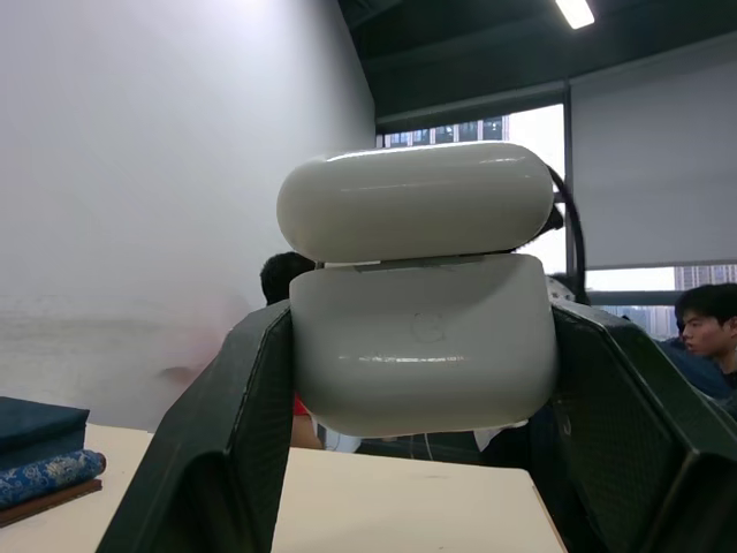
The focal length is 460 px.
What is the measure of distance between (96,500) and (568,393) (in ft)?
1.937

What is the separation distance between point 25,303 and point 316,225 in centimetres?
93.6

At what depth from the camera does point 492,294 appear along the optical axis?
0.088 m

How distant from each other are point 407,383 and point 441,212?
0.032 metres

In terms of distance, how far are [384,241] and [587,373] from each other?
42 millimetres

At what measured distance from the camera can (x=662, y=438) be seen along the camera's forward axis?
5.8 cm

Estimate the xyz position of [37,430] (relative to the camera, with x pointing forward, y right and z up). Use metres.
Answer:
(0.591, -0.423, -0.201)

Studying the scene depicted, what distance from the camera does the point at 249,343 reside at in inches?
3.12

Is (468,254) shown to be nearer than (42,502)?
Yes

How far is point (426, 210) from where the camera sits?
8.2 centimetres

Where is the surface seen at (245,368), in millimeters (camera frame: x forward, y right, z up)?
(72, -18, -14)

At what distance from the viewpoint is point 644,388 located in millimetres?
62

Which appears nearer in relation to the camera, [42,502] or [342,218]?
[342,218]

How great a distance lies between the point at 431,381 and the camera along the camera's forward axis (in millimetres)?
85

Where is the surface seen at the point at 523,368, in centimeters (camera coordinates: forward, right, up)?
(8.2, 2.9, -1.7)

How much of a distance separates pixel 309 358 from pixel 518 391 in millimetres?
40

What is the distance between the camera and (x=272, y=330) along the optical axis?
0.277 feet

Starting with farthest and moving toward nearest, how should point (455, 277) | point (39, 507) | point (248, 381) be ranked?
point (39, 507)
point (455, 277)
point (248, 381)

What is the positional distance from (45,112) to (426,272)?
40.58 inches

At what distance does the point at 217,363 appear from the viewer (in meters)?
0.074

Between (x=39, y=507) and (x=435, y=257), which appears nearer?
(x=435, y=257)

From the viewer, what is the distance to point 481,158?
0.270 feet

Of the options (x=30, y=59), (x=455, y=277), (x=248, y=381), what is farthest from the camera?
(x=30, y=59)
